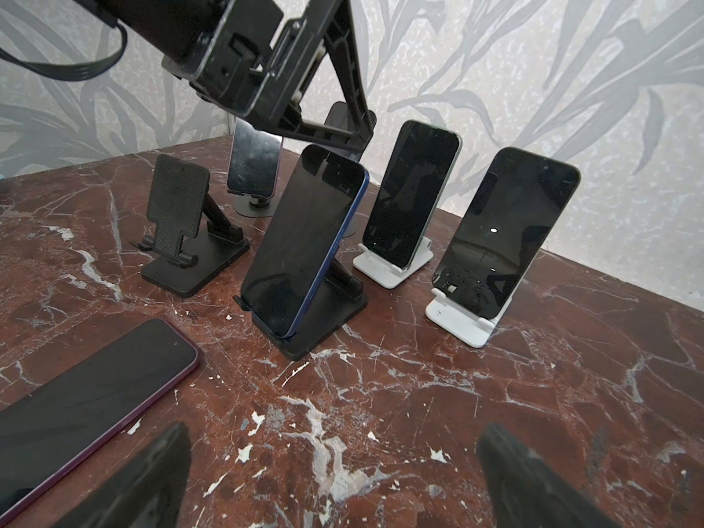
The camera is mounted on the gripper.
Euclidean distance the blue phone located at (x=303, y=242) to the point at (x=374, y=83): 18.5in
farther target (the blue phone located at (x=303, y=242), the point at (x=45, y=277)): the point at (x=45, y=277)
front-most of the point at (x=360, y=108), the point at (x=142, y=353): the point at (x=360, y=108)
